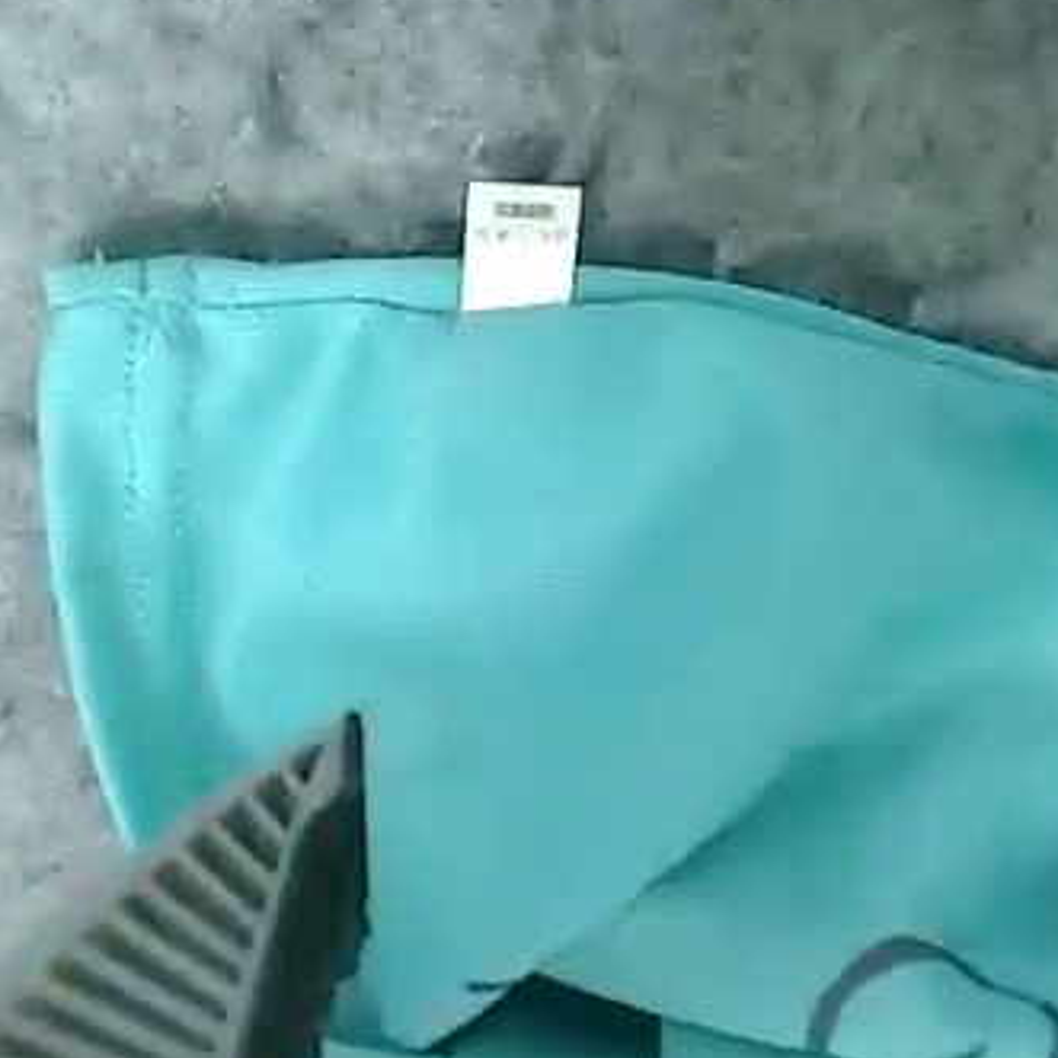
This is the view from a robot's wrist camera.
### How much is the width of the white label?
(a) 13 mm
(b) 29 mm
a

### What distance is the white label from the camera at?
(a) 24 mm
(b) 87 mm
(c) 46 mm
(d) 166 mm
d

